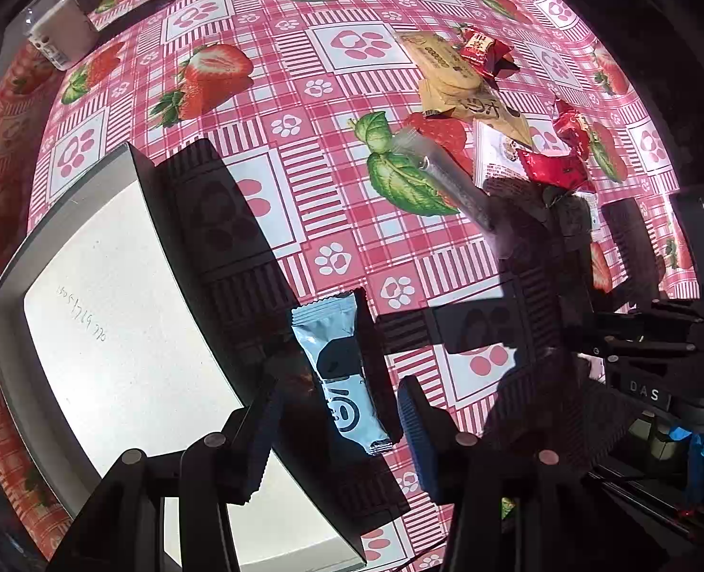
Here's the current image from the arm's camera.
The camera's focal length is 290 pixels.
### I'm trying to tell which is farther from the camera, the tray at (108, 328) or the point at (229, 469).
The tray at (108, 328)

### I'm trying to tell which is farther from the camera, the point at (353, 358) or the point at (502, 215).
The point at (502, 215)

### Check whether the distance from the camera to the table at (327, 209) is below 9 centimetres.
No

### Estimate the distance between the camera and the point at (379, 303).
Approximately 17 centimetres

### Tell me how far into the scene the point at (362, 170) sits, measured from the camera.
Approximately 18 centimetres

### What depth would a depth sensor at the camera report for the point at (379, 144)?
Approximately 18 centimetres

### i need the depth for the point at (268, 551)
Approximately 15 centimetres

